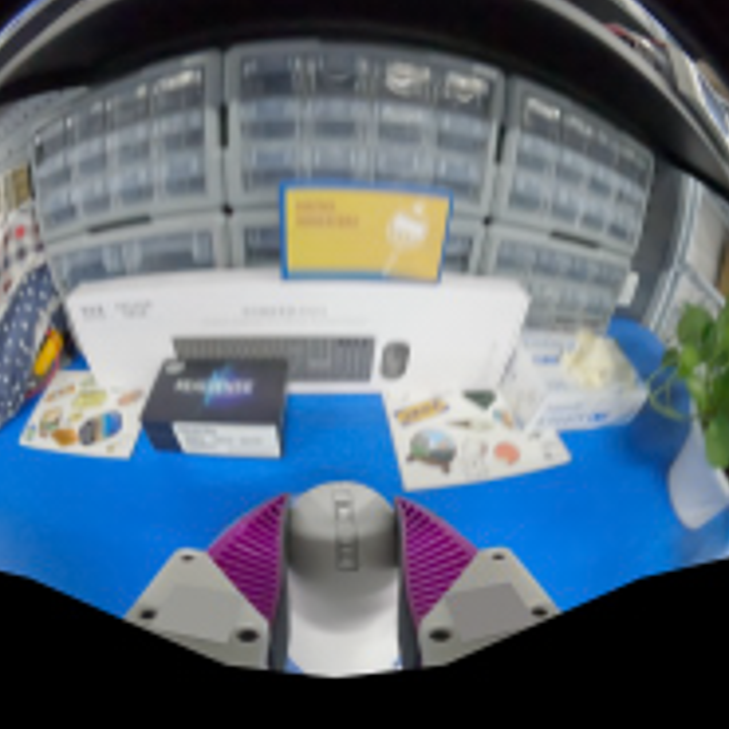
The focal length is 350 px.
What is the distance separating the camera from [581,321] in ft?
1.517

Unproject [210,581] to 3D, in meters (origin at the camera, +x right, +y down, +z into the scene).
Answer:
(-0.043, 0.063, 0.078)

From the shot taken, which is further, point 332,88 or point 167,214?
point 167,214

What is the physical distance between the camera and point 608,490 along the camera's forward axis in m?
0.305

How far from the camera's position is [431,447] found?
0.349m

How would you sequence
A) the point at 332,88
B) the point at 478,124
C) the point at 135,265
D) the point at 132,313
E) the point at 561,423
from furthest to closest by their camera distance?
the point at 561,423 > the point at 135,265 > the point at 132,313 > the point at 478,124 > the point at 332,88

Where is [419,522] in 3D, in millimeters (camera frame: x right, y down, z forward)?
(23, 62, 126)

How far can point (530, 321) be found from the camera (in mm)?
452

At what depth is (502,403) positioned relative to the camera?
0.407 metres

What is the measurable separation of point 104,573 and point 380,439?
12.24 inches

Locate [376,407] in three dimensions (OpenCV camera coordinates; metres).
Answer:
(0.014, 0.049, 0.389)

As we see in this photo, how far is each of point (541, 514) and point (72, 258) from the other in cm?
62.4

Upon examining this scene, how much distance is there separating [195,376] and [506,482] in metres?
0.340

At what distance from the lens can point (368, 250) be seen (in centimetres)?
29.8

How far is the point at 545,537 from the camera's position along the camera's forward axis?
267mm

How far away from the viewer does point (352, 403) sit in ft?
1.282

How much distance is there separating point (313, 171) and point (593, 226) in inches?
14.50

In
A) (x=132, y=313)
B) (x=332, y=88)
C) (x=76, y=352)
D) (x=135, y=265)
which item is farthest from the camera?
(x=76, y=352)

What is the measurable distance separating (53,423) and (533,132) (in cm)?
68.5

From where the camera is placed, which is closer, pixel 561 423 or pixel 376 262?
pixel 376 262

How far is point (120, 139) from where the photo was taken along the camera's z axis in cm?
23.9

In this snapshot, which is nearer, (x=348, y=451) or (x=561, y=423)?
(x=348, y=451)
